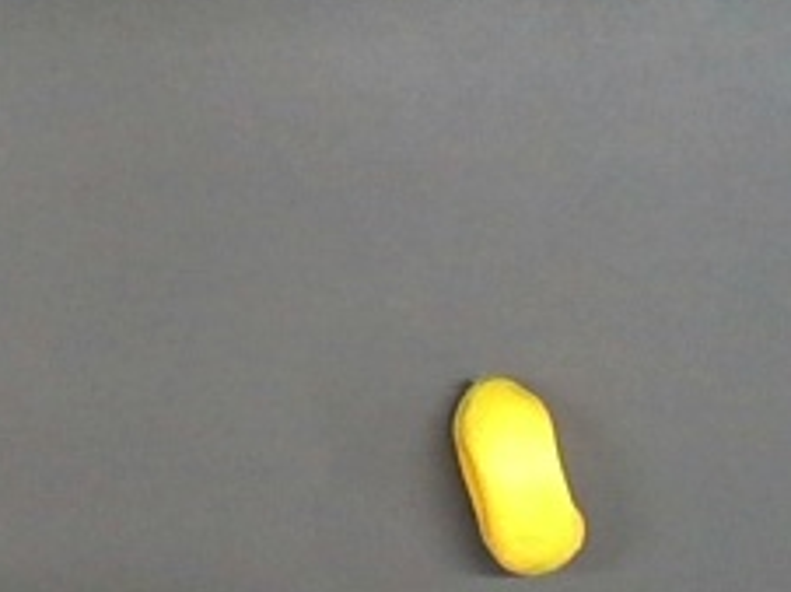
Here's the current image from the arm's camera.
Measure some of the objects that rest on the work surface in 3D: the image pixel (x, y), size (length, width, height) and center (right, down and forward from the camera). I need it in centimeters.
yellow object: [530, 520]; [8.2, 4.1, 5.4]; [4.9, 7.5, 58.5] cm

